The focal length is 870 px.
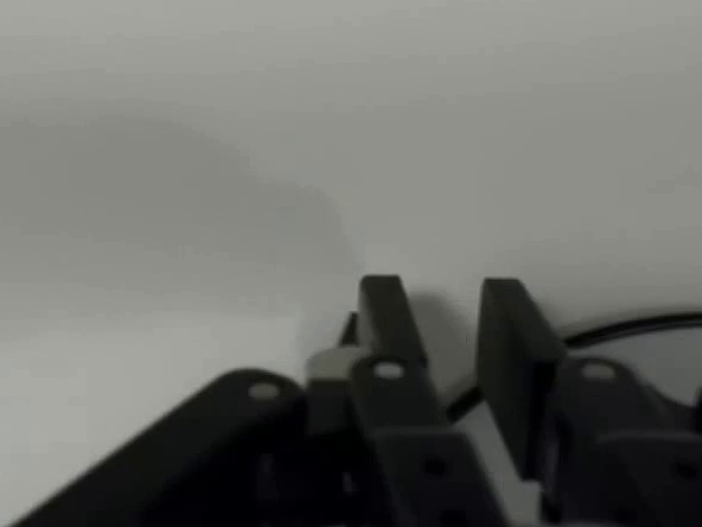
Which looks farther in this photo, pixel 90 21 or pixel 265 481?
pixel 90 21

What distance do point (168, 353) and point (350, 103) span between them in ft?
0.242

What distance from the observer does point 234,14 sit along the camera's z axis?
207 millimetres

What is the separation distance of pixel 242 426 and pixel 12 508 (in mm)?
83

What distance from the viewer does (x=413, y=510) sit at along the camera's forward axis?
9.1cm

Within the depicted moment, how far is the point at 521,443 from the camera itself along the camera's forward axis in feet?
0.499

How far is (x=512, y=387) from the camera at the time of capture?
158 mm

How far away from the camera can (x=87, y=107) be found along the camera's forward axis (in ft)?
0.631

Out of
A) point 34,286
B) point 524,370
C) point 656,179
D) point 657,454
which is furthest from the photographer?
point 656,179

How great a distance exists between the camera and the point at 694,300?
22.1cm

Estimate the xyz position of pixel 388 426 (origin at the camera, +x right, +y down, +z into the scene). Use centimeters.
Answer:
(0.5, 2.1, 11.1)

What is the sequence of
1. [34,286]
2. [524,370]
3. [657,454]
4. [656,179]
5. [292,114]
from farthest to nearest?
[656,179] → [292,114] → [34,286] → [524,370] → [657,454]

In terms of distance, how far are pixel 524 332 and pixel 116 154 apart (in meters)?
0.098

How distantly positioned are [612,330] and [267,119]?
0.095 m

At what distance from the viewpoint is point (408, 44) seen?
217 millimetres

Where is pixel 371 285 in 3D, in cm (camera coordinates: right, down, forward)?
(0.4, 0.4, 16.3)

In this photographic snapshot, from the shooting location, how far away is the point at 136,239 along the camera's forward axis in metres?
0.188

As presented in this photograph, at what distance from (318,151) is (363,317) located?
0.202 feet

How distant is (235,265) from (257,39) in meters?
0.056

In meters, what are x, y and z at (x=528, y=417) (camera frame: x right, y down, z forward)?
(0.029, 0.026, 0.148)

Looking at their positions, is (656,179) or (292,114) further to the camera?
(656,179)

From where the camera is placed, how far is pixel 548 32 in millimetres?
229
